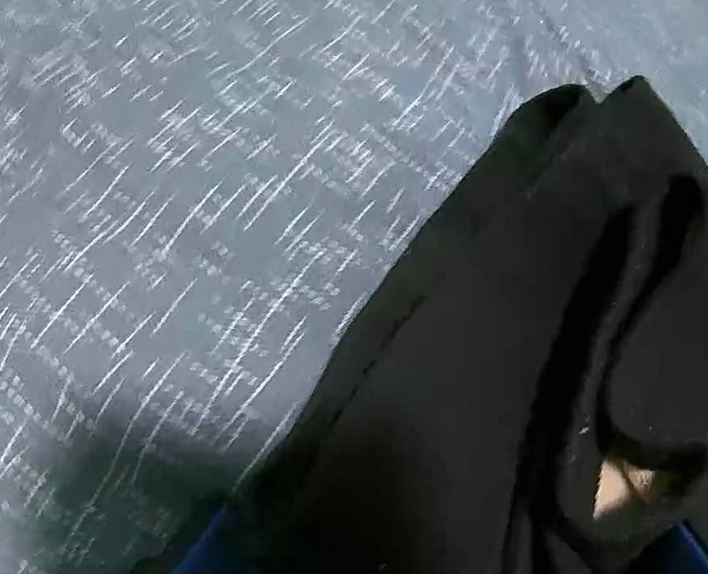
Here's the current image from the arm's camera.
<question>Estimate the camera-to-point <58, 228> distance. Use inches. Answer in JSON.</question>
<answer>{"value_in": 3.7}</answer>
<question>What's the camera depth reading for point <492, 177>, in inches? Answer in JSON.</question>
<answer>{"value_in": 5.2}</answer>
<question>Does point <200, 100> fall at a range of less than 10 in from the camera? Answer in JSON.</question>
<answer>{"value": true}</answer>
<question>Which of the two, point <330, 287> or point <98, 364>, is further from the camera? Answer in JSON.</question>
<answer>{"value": "point <330, 287>"}</answer>
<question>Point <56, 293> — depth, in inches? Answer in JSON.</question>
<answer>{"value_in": 3.5}</answer>
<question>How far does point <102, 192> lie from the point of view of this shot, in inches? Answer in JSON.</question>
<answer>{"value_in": 4.0}</answer>
